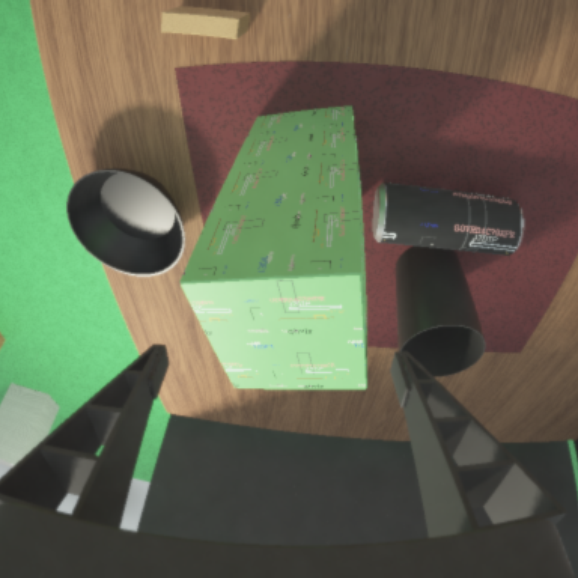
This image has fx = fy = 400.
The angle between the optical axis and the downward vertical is 46 deg.
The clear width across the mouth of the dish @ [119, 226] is 12.8 cm.
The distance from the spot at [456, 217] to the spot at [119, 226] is 34.3 cm.
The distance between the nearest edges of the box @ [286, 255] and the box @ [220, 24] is 7.4 cm.
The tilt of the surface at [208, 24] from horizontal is 1 deg.
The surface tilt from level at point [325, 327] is 0 deg.
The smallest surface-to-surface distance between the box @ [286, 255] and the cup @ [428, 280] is 7.5 cm.
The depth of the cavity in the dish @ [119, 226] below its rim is 3.6 cm.
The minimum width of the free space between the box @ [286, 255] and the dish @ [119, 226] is 8.2 cm.
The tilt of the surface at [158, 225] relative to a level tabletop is 0 deg.
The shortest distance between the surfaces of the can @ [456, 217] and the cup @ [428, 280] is 1.9 cm.
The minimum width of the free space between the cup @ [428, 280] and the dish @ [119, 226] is 21.2 cm.
